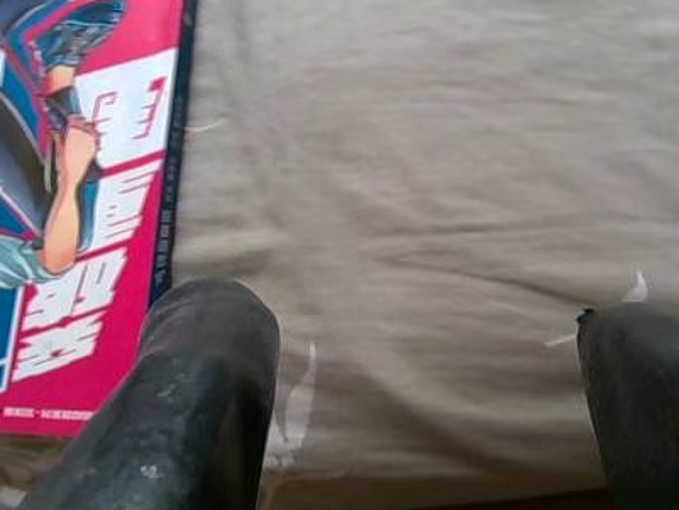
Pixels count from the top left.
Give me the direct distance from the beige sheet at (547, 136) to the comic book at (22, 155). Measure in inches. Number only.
8.5
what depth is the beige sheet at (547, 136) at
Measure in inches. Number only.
11.1
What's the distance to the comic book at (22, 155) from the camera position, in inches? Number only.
11.1
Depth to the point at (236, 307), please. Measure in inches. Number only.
3.7
